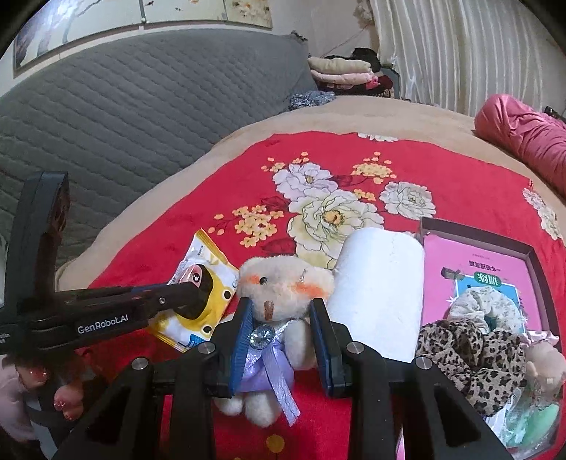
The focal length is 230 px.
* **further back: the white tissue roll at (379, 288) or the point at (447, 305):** the point at (447, 305)
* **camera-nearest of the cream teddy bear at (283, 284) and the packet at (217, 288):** the cream teddy bear
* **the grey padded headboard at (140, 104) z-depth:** 54.0 centimetres
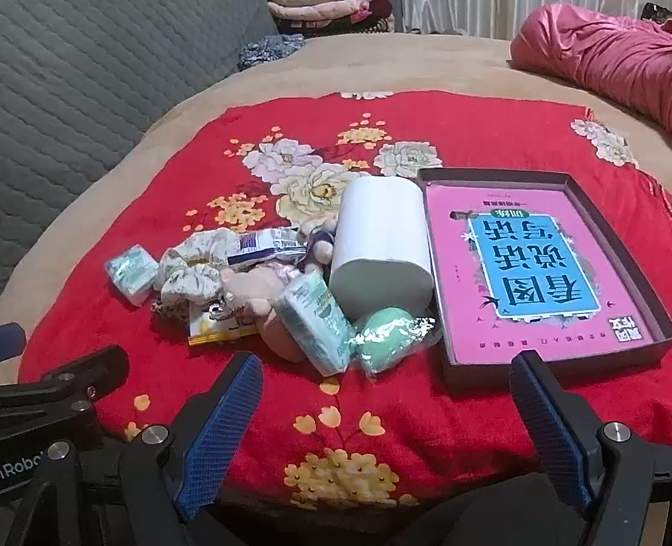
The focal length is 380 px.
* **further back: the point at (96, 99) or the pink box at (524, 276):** the point at (96, 99)
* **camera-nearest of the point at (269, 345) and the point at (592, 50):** the point at (269, 345)
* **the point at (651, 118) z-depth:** 69.6 centimetres
